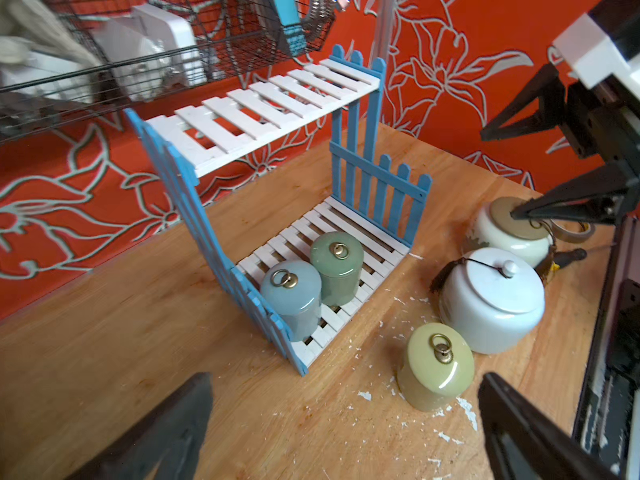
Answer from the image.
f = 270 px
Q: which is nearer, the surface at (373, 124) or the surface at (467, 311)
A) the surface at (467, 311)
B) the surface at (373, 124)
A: A) the surface at (467, 311)
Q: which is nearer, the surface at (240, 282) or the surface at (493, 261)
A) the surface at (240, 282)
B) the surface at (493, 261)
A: A) the surface at (240, 282)
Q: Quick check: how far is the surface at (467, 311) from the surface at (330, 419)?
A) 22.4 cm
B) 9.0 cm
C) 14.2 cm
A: A) 22.4 cm
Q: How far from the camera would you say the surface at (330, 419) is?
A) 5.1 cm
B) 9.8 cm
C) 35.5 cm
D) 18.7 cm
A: C) 35.5 cm
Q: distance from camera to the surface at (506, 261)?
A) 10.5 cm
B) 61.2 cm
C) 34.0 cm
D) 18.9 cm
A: C) 34.0 cm
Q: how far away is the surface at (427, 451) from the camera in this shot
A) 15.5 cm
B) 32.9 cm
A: B) 32.9 cm
